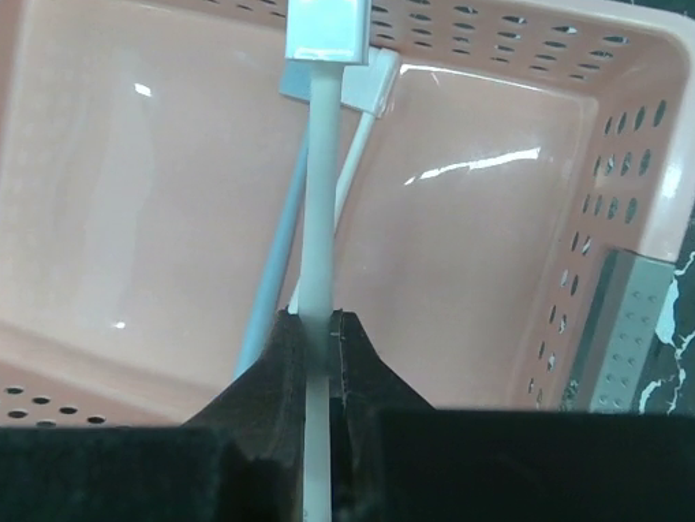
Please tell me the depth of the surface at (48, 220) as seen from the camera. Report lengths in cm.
It's roughly 29 centimetres from the lens.
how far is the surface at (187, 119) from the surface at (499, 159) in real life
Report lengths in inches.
approx 6 inches
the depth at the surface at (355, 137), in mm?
Around 252 millimetres.
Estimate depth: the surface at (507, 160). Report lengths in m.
The camera is 0.25 metres from the surface at (507, 160).
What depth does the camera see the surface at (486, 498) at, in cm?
The surface at (486, 498) sits about 3 centimetres away.
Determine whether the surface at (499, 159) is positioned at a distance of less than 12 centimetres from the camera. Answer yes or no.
no
